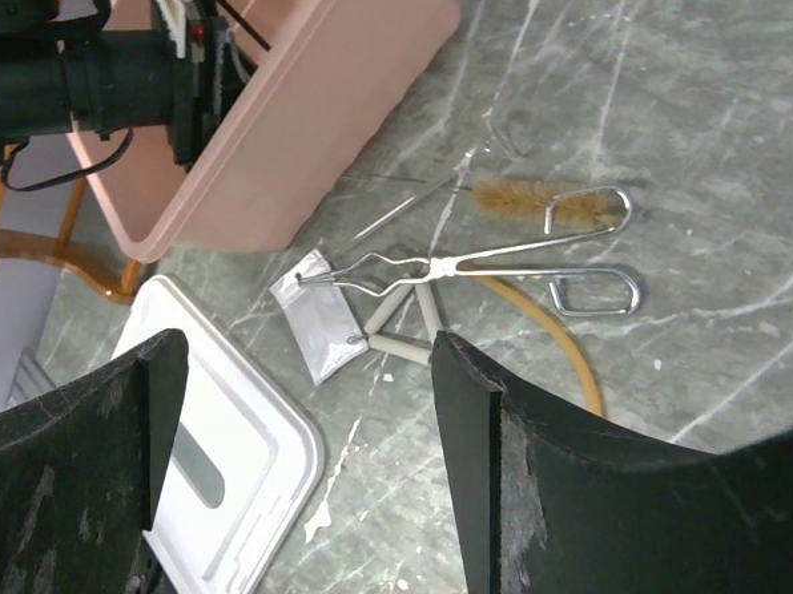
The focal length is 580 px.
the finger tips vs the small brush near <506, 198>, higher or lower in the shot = lower
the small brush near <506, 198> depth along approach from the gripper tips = 0.203 metres
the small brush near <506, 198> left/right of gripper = right
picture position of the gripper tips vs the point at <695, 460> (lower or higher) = higher
